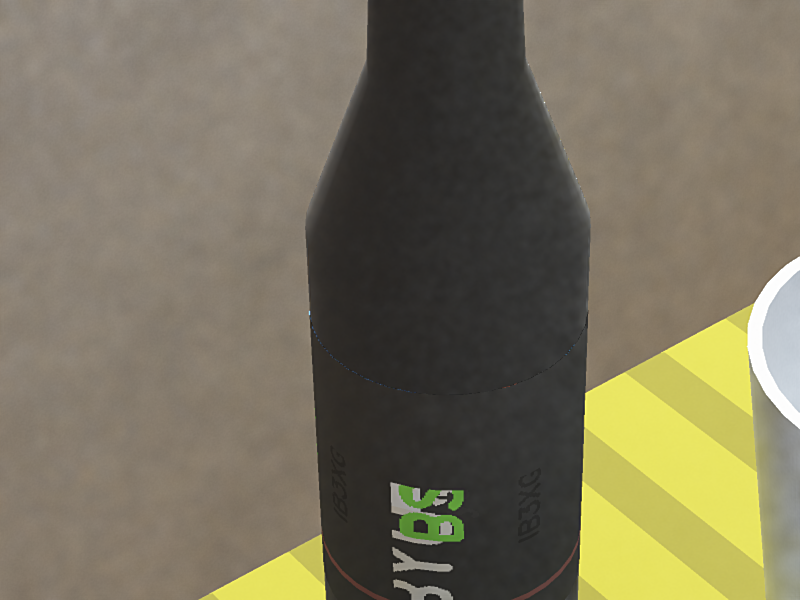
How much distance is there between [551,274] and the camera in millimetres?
497

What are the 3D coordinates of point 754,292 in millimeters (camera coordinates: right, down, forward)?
(171, -4, 1180)

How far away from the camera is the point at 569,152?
1.040 m

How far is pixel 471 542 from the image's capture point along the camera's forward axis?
0.532m

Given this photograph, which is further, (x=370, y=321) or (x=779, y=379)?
(x=779, y=379)

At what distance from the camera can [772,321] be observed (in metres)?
0.541

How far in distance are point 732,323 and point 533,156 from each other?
22.9 cm

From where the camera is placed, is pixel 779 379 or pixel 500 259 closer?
pixel 500 259

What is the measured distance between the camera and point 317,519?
3.470 ft

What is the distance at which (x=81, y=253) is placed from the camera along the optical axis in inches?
35.24

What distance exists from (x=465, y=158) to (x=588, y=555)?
0.180 meters

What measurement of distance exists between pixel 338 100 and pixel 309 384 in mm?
133

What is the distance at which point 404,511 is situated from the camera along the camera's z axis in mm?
528

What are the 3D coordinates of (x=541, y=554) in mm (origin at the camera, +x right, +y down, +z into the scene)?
(31, 57, 544)

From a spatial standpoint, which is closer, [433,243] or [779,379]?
[433,243]

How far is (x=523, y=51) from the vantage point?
485mm

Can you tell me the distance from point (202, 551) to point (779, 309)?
51.6 cm

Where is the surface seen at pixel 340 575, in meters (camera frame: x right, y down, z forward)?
(-0.014, 0.063, 0.557)

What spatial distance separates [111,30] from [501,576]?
0.368 metres

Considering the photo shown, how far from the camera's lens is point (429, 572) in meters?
0.538

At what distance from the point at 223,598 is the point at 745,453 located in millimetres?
147
